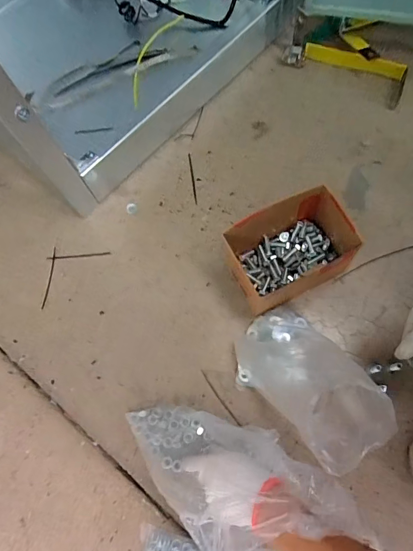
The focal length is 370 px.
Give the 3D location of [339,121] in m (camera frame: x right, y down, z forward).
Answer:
(0.266, -0.300, 0.743)

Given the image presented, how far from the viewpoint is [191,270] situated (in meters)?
0.662

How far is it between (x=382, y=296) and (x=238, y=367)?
10.77 inches

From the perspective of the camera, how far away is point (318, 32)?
0.806 meters

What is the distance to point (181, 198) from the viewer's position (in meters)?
0.707

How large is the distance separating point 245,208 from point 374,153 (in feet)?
0.892

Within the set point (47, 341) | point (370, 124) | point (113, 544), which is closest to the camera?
point (113, 544)

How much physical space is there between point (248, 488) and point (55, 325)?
0.401m

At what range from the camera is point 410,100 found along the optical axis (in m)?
0.729

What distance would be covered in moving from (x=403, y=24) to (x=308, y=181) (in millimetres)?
385

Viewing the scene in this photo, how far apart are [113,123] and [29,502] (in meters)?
0.644

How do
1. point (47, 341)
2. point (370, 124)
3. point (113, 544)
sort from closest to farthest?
point (113, 544) < point (47, 341) < point (370, 124)

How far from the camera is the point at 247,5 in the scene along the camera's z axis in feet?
2.797

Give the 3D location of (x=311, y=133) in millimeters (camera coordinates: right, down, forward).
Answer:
(210, -275, 743)

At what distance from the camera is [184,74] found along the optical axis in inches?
30.37

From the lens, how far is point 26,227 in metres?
0.715

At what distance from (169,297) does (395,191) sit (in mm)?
456

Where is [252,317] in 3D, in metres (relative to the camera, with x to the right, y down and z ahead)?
(0.079, 0.074, 0.620)

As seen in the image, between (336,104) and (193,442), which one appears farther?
(336,104)

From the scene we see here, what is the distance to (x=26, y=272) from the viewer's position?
2.244 ft

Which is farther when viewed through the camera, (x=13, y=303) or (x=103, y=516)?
(x=13, y=303)

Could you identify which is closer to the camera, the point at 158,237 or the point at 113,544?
the point at 113,544

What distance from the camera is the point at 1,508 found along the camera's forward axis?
55.7cm
